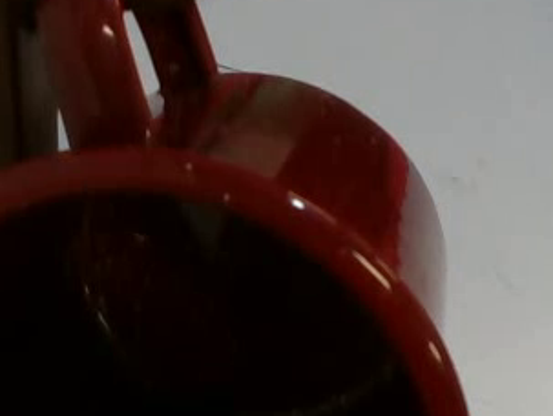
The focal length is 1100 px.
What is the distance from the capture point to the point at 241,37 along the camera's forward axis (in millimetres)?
578

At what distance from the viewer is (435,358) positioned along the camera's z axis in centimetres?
15.5

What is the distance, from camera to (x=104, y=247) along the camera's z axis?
21.2 centimetres

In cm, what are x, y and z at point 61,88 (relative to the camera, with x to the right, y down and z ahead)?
(-3.6, -2.0, 18.5)

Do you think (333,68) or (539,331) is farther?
(333,68)

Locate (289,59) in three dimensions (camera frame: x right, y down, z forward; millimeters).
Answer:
(7, -77, 572)

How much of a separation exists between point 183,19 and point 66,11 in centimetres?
2.7

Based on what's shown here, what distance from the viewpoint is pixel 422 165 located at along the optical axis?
1.771ft

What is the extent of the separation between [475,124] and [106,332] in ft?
1.22

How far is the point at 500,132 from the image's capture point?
559 mm

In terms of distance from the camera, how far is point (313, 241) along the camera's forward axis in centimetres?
15.4

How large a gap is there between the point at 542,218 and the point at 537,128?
0.188 ft

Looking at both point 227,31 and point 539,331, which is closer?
point 539,331

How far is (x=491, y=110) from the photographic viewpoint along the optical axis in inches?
22.35

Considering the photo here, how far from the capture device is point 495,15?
0.61 meters

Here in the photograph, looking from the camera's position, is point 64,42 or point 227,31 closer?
point 64,42

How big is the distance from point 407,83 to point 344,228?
42.7 cm
